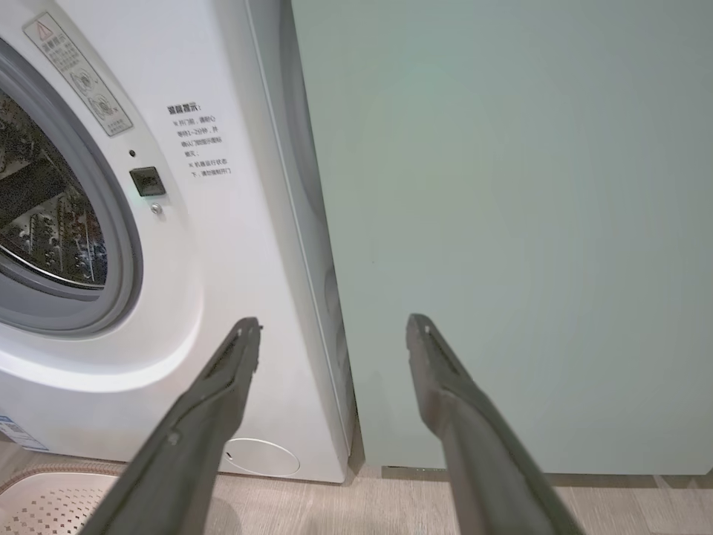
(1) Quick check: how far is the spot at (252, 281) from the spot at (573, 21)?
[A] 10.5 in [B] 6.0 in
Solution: A
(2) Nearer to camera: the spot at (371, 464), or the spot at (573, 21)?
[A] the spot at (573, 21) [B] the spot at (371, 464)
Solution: A
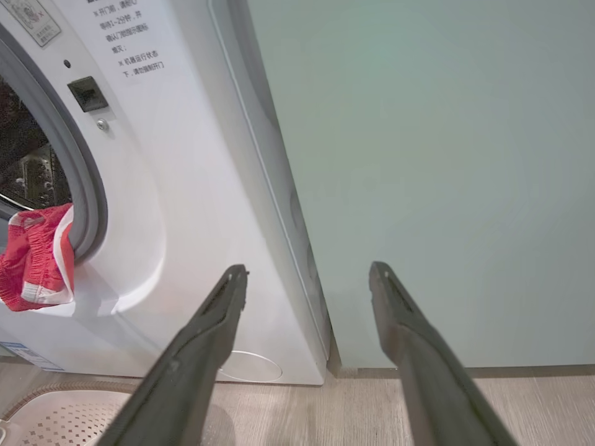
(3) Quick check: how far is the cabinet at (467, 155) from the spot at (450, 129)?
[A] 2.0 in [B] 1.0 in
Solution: B
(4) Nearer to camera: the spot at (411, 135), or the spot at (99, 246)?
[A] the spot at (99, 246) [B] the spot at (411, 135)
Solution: B
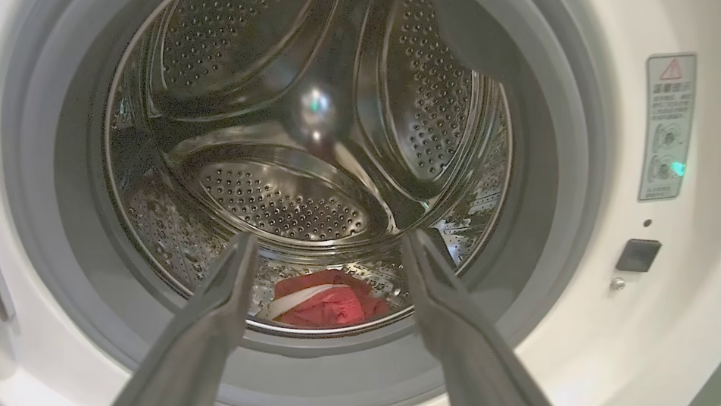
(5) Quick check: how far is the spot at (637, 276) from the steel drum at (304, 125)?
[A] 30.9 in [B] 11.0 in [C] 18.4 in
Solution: C
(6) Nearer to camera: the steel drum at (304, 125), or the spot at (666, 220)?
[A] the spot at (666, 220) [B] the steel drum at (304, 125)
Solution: A
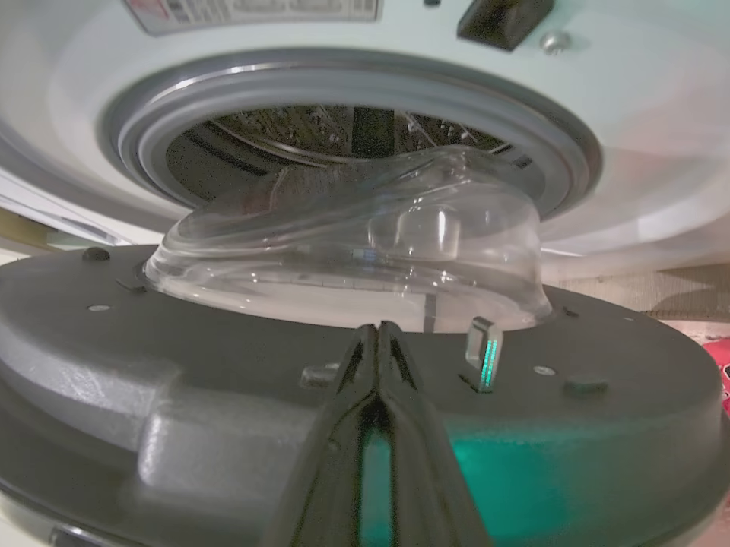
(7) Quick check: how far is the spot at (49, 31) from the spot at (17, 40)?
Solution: 0.7 in
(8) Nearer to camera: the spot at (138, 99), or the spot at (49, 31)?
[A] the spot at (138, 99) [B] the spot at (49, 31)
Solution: B
